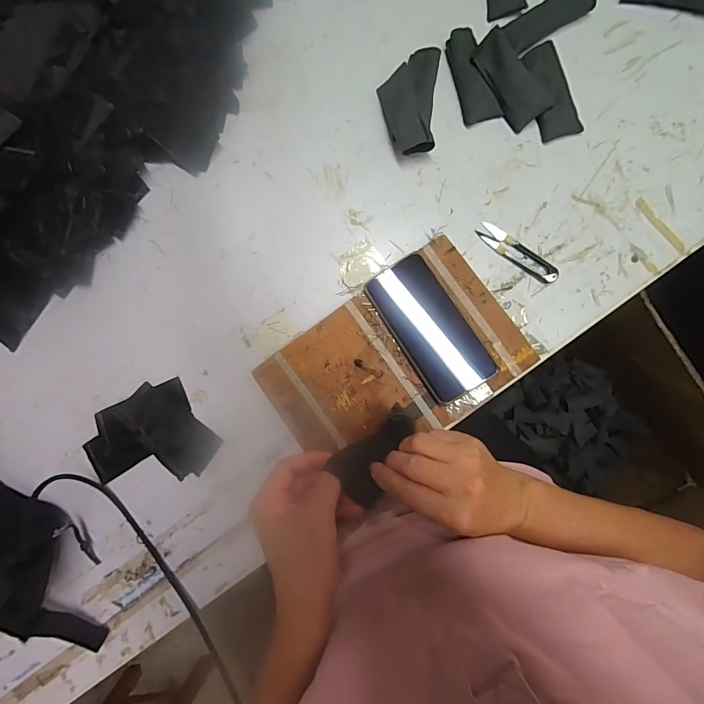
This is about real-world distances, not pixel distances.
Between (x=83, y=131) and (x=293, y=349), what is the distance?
348 millimetres

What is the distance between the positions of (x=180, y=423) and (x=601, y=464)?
39.72 inches

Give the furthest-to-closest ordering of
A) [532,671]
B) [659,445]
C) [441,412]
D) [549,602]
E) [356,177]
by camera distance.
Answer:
[659,445], [356,177], [441,412], [549,602], [532,671]

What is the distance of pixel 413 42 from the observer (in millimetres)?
448

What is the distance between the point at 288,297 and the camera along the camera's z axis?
17.11 inches

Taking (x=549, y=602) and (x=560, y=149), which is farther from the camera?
(x=560, y=149)

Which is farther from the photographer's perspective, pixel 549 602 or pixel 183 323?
pixel 183 323

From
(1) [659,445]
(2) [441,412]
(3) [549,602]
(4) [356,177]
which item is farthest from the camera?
(1) [659,445]

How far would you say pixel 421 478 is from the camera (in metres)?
0.264

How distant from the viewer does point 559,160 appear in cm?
41.8

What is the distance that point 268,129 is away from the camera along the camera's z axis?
0.457m

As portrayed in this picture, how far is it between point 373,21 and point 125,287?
457mm

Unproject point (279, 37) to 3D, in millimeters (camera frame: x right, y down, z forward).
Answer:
(-92, -399, 458)

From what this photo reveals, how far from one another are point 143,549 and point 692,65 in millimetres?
842

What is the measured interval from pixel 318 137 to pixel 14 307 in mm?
435

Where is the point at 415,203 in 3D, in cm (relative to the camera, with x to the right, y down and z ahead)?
(7.6, -17.7, 42.9)

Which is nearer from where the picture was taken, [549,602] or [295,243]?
[549,602]

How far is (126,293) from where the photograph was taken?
0.452 m

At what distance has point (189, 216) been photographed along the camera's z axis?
45.6 centimetres

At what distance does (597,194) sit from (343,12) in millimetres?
386

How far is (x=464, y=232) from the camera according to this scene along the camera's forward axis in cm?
42.2

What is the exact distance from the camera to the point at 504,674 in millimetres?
186

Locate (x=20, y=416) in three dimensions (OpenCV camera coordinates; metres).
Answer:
(-0.414, 0.081, 0.452)
